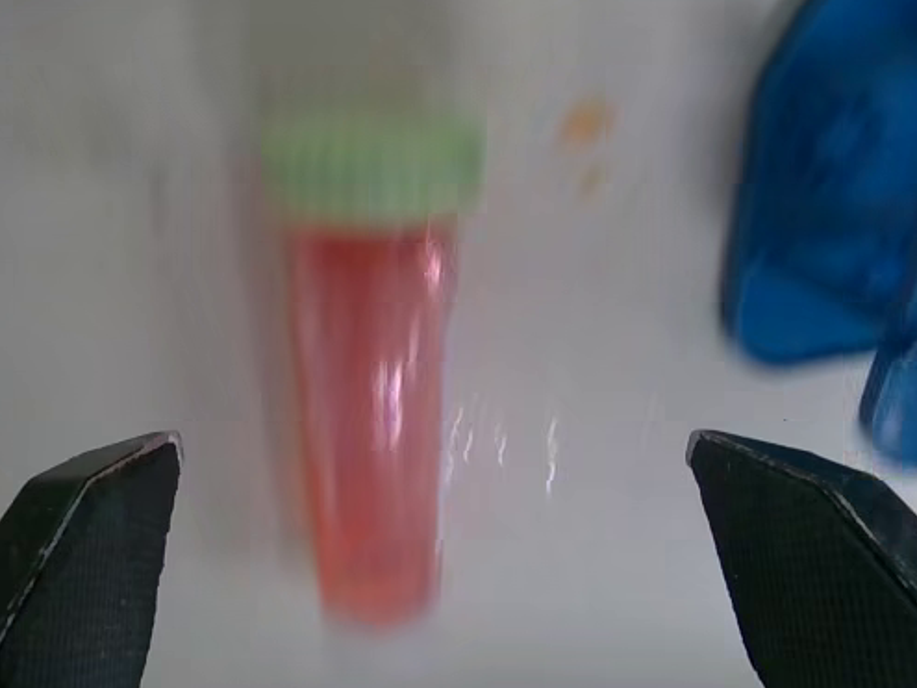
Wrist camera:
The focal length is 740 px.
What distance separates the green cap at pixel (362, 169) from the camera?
It's roughly 11.9 cm from the lens.

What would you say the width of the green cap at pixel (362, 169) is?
Around 1.8 cm across.

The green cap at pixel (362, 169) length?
It comes to about 3.8 cm.

